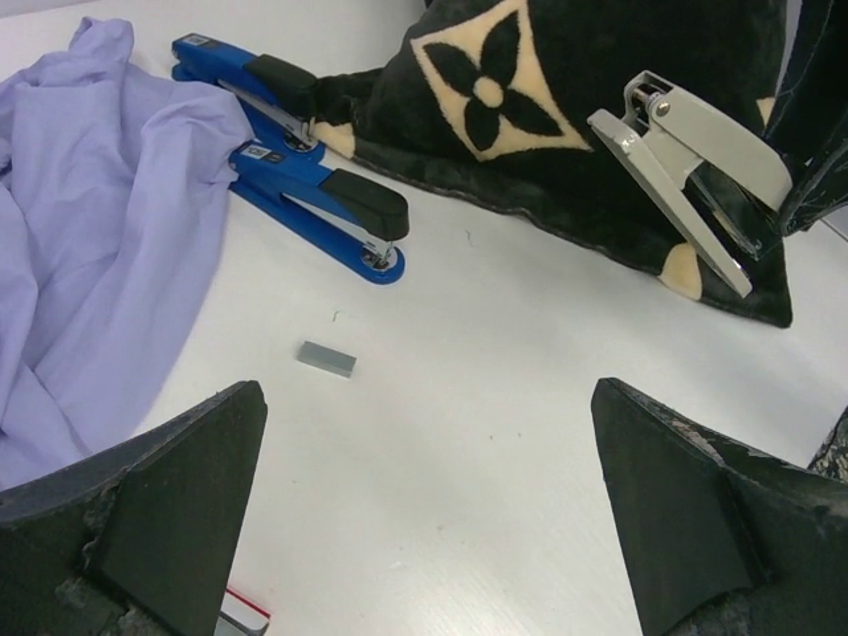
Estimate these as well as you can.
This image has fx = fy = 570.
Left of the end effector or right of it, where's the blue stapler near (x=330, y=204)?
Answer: left
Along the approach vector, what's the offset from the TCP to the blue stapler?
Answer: ~24 centimetres
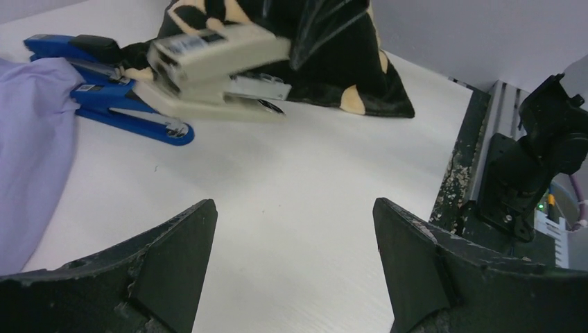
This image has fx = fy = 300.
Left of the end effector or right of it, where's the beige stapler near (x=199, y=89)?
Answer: left
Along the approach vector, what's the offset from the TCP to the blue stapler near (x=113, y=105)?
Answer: ~21 centimetres
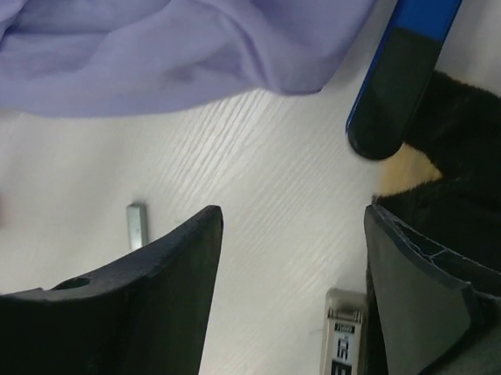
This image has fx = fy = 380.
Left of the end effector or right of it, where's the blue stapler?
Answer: right
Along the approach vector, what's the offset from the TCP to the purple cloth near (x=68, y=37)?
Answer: ~15 centimetres
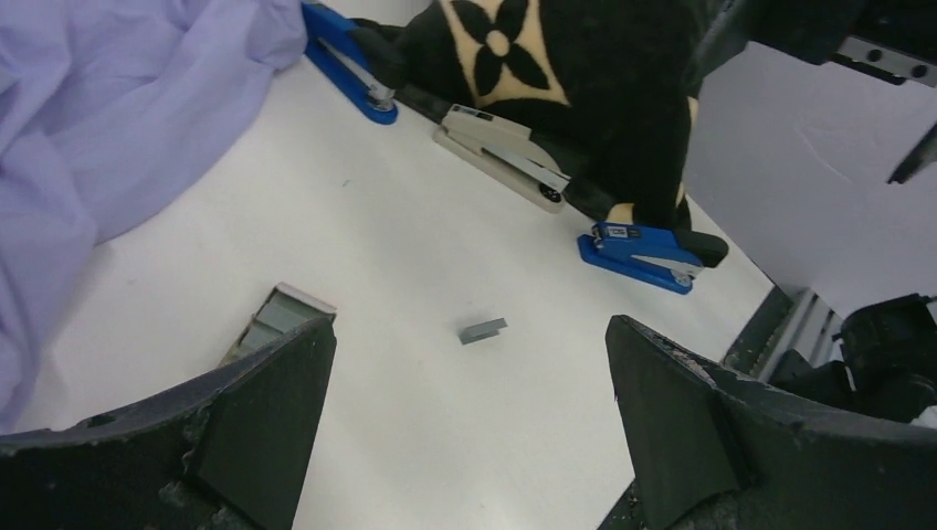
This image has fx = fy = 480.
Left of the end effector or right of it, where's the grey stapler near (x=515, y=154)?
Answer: right
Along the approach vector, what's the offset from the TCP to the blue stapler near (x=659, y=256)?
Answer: ~23 centimetres
